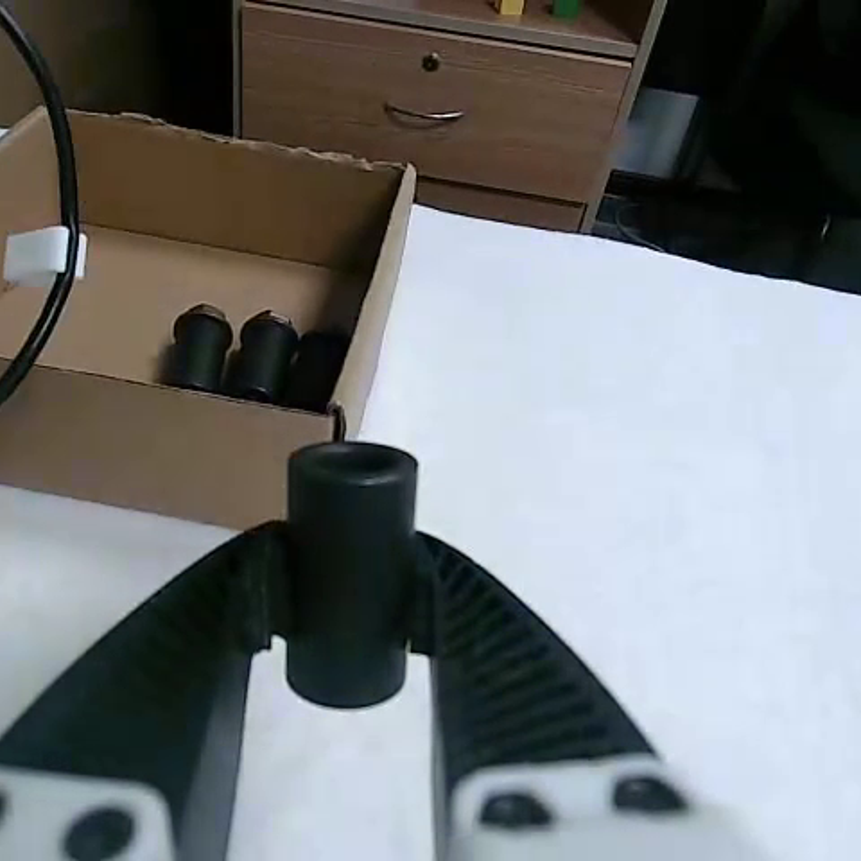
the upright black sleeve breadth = 19 mm
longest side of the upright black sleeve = 42 mm
